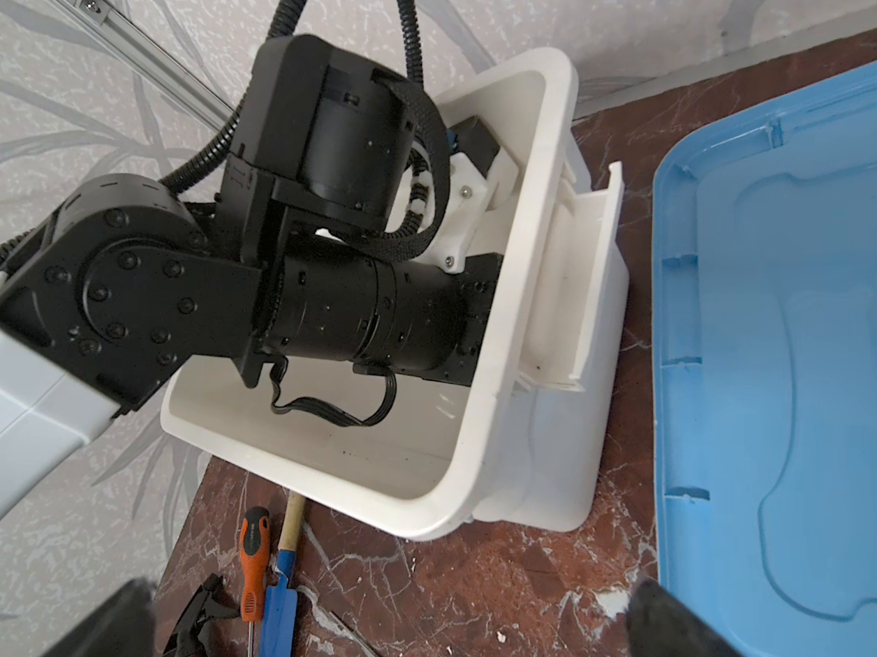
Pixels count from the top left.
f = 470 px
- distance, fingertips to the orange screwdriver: 44.4 cm
